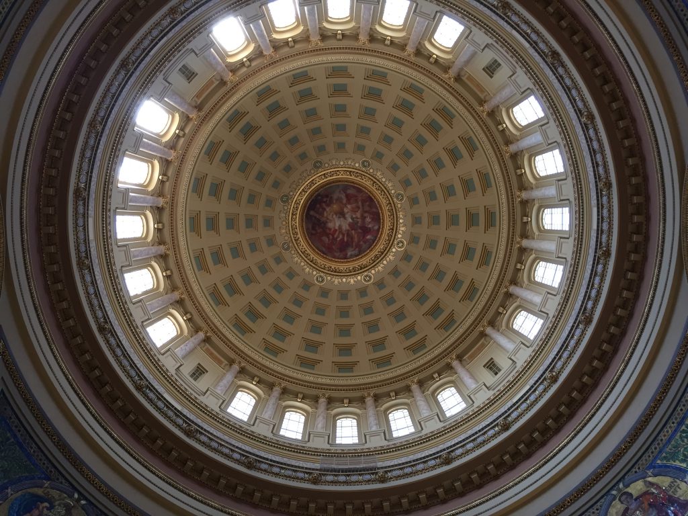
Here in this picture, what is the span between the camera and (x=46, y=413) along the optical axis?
14859mm

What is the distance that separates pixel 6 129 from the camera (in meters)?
13.3

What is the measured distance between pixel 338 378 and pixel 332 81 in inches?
717

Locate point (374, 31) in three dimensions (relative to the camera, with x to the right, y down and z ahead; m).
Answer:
(1.53, -11.35, 23.47)

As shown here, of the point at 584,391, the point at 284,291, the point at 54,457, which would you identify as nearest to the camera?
the point at 54,457

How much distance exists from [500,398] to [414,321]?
11693 millimetres

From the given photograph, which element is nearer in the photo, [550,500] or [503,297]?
[550,500]

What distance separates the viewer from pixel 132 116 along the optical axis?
18578 millimetres

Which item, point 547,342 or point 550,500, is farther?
point 547,342

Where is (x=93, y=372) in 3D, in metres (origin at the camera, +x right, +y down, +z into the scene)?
(-9.42, 4.30, 17.55)

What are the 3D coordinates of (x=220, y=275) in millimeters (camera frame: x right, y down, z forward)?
(-8136, 1169, 30688)

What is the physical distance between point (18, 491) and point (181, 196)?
55.3 feet

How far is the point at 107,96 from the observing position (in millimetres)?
16406

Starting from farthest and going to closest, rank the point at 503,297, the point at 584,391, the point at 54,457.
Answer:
the point at 503,297 > the point at 584,391 > the point at 54,457

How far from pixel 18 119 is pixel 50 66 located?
1.83m

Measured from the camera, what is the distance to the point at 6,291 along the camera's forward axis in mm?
14414

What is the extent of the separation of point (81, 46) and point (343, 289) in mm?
22643

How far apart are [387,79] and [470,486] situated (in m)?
21.3

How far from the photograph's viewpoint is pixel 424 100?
2784cm

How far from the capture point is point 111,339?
728 inches

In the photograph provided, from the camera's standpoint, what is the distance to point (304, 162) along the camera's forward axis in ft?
108

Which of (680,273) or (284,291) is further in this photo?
(284,291)

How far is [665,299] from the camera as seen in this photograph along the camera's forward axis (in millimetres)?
15219
